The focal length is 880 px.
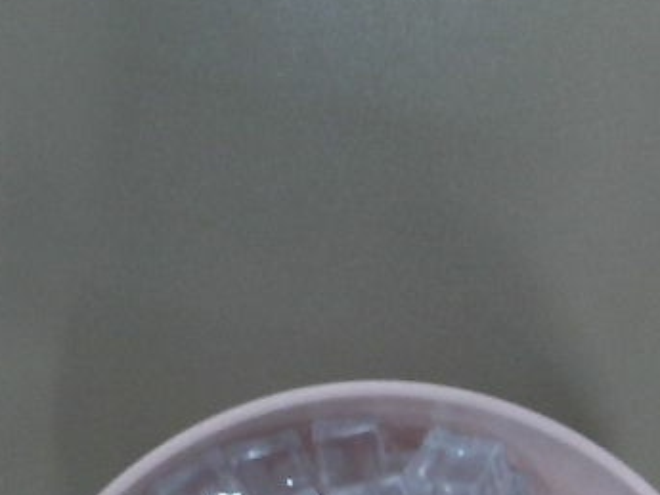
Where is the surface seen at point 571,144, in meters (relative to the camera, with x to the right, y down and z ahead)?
(0.086, -0.037, 0.335)

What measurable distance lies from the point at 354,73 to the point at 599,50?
89 millimetres

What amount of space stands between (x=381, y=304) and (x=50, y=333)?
0.393ft

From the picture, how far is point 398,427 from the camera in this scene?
0.26 m

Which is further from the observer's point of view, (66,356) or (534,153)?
(534,153)

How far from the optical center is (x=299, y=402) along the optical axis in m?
0.22

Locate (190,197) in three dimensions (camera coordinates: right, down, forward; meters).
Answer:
(-0.050, -0.018, 0.318)

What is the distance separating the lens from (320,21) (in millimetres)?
329

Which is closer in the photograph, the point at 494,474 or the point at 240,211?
the point at 494,474

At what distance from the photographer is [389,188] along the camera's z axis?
32.7 centimetres

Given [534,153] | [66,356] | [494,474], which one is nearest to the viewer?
[494,474]

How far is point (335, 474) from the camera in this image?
0.26 m

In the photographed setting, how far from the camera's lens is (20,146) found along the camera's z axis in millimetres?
313

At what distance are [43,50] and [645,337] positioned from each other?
24.1 cm

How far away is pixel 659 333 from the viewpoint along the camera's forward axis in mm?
333

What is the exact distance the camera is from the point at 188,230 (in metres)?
0.32

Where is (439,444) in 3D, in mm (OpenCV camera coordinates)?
(32, 58, 259)

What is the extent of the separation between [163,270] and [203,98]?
0.06m

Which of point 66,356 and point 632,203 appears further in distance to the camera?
point 632,203

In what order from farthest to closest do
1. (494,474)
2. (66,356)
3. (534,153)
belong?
(534,153), (66,356), (494,474)

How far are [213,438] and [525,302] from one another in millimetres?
145

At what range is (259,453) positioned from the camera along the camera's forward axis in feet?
0.85

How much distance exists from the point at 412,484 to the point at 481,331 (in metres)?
0.08
